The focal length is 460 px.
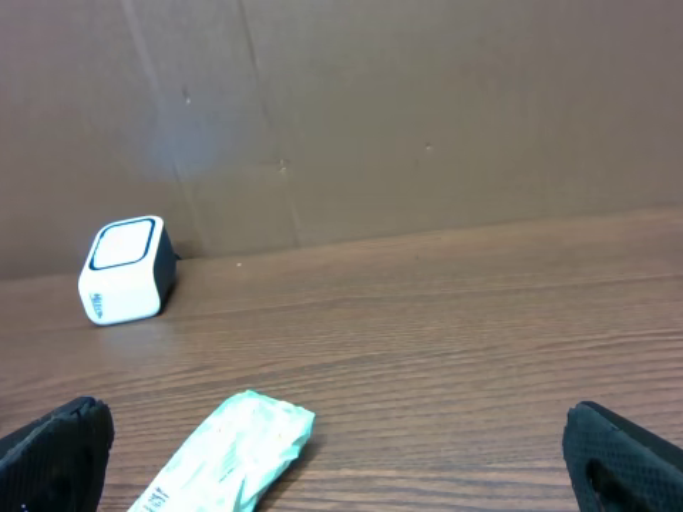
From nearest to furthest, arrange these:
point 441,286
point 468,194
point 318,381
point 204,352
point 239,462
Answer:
point 239,462 → point 318,381 → point 204,352 → point 441,286 → point 468,194

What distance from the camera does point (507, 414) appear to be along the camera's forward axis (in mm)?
322

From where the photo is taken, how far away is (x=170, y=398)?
0.405 metres

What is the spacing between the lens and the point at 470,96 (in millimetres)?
546

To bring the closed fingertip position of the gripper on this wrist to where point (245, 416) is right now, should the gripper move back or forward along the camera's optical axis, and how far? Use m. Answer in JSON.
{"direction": "forward", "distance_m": 0.226}

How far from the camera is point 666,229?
0.513 meters

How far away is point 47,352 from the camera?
521 millimetres

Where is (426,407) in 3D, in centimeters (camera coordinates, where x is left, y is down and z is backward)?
(-6.3, 11.2, -34.2)

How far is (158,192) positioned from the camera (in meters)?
0.658

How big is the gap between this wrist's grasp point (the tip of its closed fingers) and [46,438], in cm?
5.3

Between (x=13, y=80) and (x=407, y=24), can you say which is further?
(x=13, y=80)

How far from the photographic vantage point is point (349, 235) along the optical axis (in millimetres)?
645

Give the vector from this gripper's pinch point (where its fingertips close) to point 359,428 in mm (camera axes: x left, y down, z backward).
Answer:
(-12, 92, -241)

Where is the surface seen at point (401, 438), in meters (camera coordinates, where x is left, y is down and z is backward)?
(-0.042, 0.127, -0.320)

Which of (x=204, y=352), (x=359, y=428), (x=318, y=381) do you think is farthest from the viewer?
(x=204, y=352)

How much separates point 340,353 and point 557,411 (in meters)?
0.183

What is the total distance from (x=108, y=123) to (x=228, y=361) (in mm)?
395

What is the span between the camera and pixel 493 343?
1.289ft

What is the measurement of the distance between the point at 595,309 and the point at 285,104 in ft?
1.373

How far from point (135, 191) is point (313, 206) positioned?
0.851 ft

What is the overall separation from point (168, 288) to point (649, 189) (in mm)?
613

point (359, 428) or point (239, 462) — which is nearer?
point (239, 462)

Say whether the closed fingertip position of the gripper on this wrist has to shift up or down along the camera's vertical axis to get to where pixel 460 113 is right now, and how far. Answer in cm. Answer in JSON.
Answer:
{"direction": "up", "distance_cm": 20.8}

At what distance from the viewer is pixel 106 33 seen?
57.2 centimetres

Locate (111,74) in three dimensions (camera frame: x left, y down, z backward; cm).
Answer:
(29.7, -23.4, -59.3)

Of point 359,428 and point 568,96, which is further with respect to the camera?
point 568,96

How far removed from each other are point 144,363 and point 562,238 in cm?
48.3
